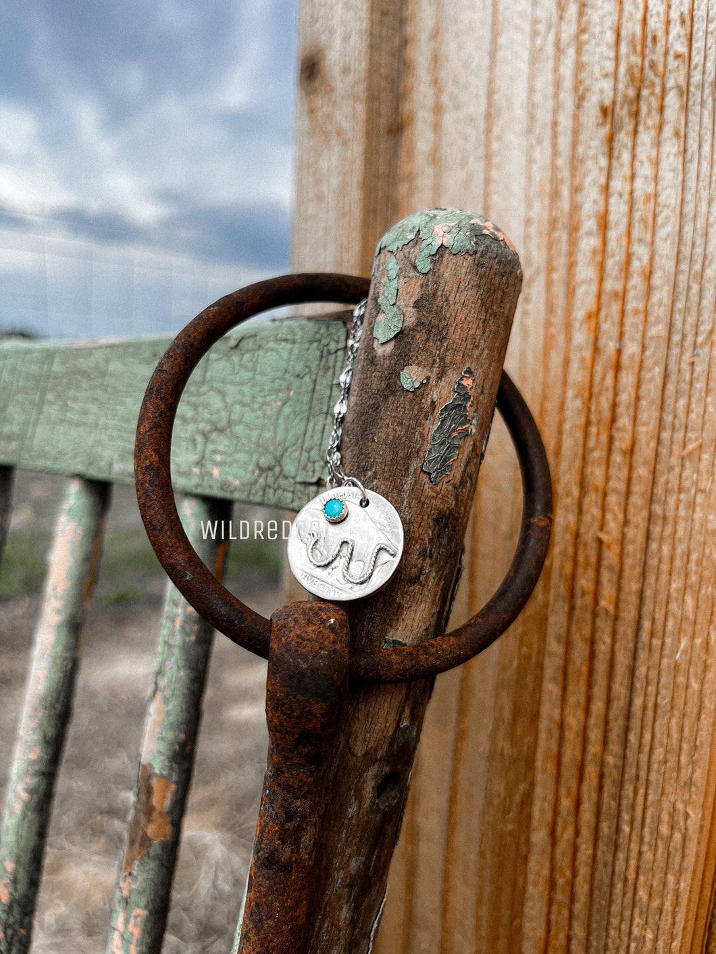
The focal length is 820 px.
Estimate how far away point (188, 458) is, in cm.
26.6
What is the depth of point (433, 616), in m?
0.183
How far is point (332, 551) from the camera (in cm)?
17.7
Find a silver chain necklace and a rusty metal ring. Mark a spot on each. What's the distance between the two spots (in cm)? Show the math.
Silver chain necklace: at (344, 516), depth ≈ 17.9 cm
Rusty metal ring: at (217, 593), depth ≈ 16.5 cm
Difference across the image ≈ 2.9 cm
Depth difference = 17.9 - 16.5 = 1.4 cm
Total distance = sqrt(difference across the image^2 + depth difference^2) = sqrt(2.9^2 + 1.4^2) = 3.2 cm
